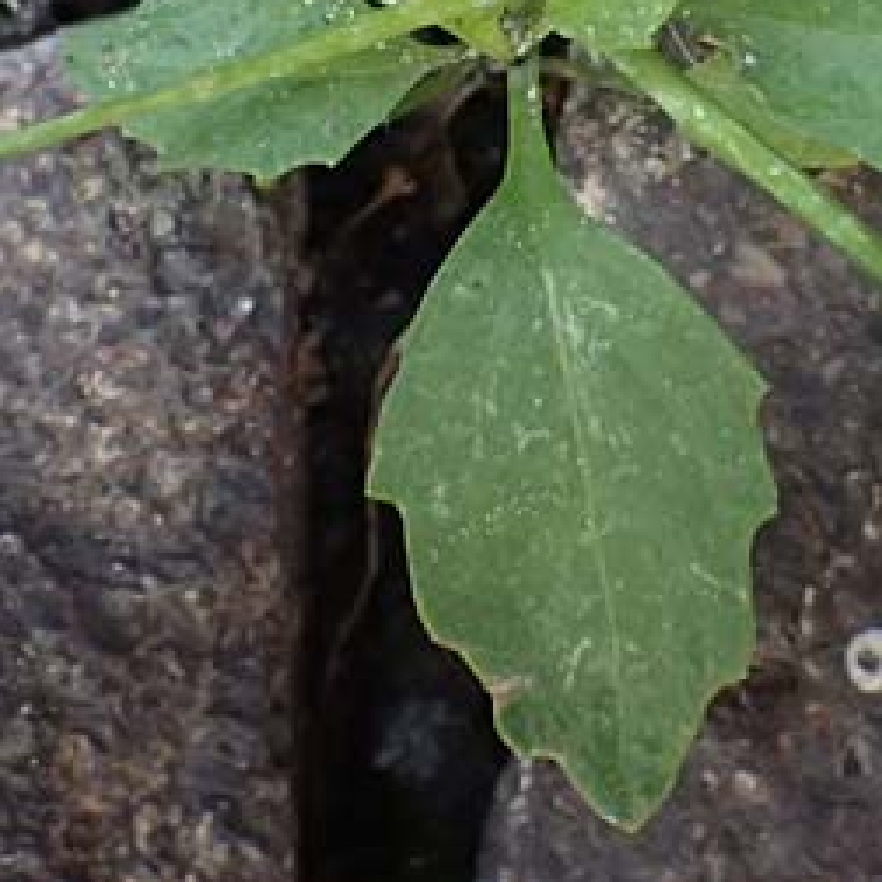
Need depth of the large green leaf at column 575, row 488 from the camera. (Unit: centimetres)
Approximately 30.0cm.
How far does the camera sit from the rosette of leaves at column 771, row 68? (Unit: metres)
About 0.307m from the camera.
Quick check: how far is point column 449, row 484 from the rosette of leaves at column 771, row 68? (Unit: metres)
The distance is about 0.040m.
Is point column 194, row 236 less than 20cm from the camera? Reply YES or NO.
NO.
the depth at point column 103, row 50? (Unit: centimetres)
Maybe 31.3cm.
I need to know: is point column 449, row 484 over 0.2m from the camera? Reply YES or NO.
YES.
